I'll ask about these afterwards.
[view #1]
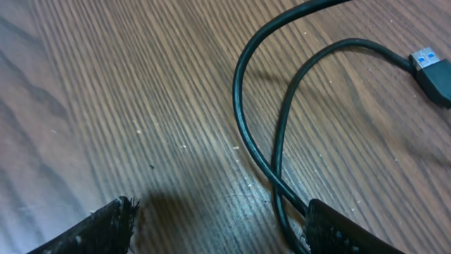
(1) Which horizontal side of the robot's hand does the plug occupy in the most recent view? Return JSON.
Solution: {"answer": "right"}
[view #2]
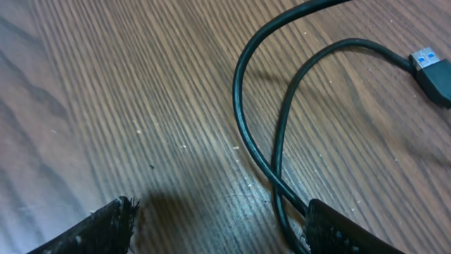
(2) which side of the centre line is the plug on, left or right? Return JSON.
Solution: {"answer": "right"}
